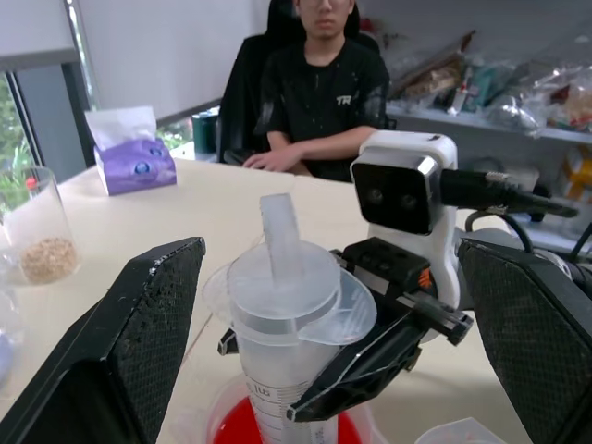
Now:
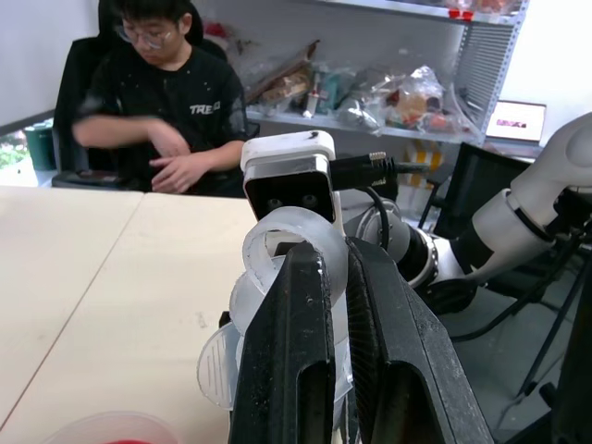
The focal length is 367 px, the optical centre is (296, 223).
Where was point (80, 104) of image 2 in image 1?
[244, 94]
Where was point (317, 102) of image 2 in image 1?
[465, 98]
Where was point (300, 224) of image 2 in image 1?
moved
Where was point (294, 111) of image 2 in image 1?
[437, 107]
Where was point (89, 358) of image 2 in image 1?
hidden
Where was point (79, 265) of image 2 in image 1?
[241, 231]
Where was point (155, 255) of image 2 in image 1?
[307, 231]
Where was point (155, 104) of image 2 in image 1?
[305, 97]
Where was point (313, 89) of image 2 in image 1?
[462, 84]
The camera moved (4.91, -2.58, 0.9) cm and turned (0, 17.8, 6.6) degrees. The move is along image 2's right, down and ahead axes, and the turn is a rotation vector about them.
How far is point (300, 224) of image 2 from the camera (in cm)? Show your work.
In image 1: it moved, so can't triangulate
Depth ≈ 10.3 cm
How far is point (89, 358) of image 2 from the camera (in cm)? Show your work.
In image 1: hidden, so can't triangulate
Depth ≈ 35.6 cm
